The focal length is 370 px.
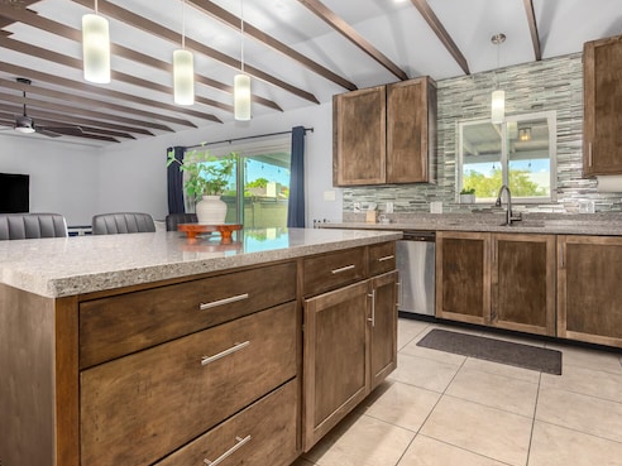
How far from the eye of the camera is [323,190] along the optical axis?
483cm

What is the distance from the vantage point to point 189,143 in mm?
6408

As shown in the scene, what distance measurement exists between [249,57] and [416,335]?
317 centimetres

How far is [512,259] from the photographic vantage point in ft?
9.88

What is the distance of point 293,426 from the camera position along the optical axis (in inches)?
57.4

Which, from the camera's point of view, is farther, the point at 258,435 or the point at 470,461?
the point at 470,461

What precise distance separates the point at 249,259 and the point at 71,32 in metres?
2.84

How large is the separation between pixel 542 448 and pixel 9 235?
2852 mm

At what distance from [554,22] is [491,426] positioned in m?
3.10

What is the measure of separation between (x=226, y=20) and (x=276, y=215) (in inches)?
121

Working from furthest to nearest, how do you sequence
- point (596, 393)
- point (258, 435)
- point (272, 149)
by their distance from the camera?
1. point (272, 149)
2. point (596, 393)
3. point (258, 435)

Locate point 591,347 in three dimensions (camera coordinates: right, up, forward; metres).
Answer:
(2.15, -0.88, 2.88)

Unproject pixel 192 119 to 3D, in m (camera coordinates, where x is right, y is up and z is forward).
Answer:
(-1.92, 1.86, 6.01)

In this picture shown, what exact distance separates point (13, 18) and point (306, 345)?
306 cm

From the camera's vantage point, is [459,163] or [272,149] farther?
[272,149]

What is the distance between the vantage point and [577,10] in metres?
2.82

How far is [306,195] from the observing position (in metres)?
4.95

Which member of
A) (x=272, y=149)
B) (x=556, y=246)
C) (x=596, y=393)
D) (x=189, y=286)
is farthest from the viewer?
(x=272, y=149)

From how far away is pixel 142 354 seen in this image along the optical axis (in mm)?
920

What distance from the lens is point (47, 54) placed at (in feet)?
10.6

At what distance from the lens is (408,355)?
9.08 ft

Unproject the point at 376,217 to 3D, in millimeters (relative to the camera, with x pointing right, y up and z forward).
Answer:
(753, 180, 4297)

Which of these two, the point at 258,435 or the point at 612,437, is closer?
the point at 258,435
